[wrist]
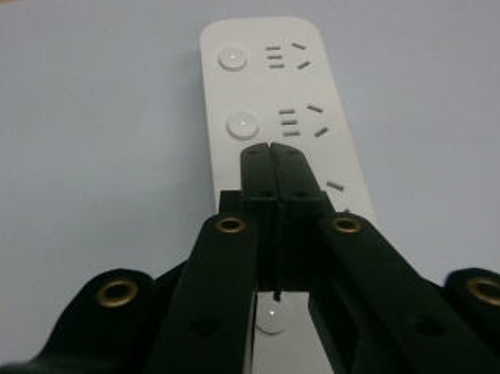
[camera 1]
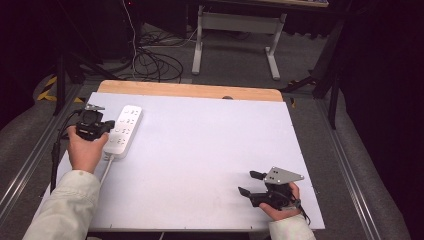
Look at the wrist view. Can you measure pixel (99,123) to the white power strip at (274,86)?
10.5 centimeters
